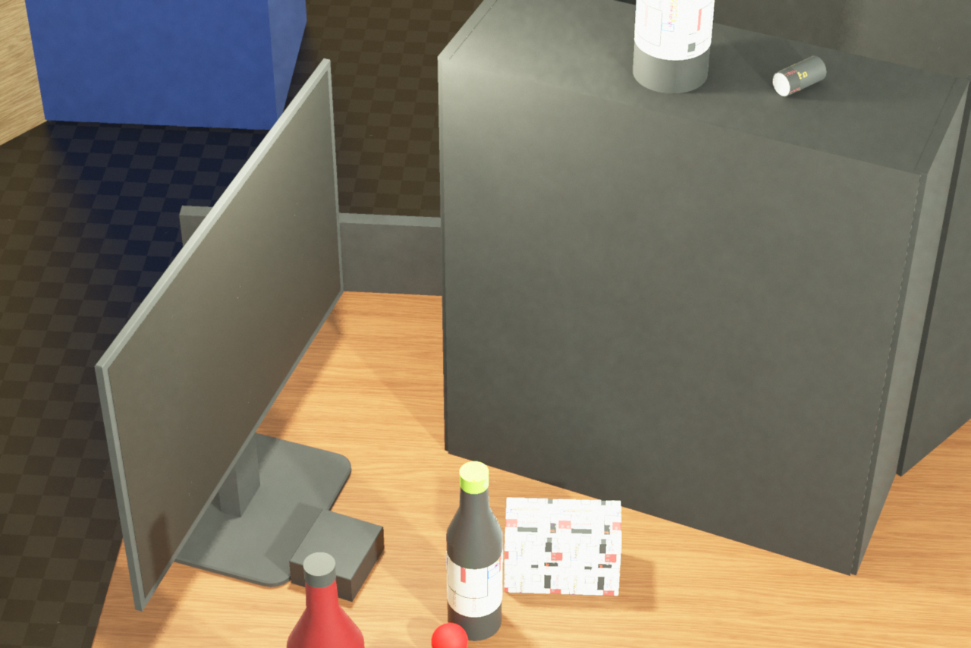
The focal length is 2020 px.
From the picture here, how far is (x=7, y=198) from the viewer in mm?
4230

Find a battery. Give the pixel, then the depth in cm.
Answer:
[799, 76], 201.1 cm

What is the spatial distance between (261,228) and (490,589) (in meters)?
0.459

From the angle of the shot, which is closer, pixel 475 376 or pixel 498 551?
pixel 498 551

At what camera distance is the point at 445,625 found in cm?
218.3

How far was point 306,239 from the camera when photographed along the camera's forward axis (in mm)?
2320

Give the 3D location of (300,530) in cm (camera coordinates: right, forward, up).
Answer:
(-21.4, 232.8, -23.8)

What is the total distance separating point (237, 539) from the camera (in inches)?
91.23

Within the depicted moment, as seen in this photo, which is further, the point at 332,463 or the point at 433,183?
the point at 433,183

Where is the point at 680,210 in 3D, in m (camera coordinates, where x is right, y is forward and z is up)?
(0.199, 2.067, 0.116)

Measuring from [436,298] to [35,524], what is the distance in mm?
1182

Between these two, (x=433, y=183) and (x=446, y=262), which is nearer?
(x=446, y=262)

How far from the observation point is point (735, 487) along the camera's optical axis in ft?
7.471

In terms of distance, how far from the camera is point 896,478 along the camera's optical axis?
7.900 feet

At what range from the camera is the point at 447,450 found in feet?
8.009

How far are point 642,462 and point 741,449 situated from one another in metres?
0.130

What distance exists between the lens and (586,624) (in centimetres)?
223.5

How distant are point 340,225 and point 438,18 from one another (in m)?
2.246
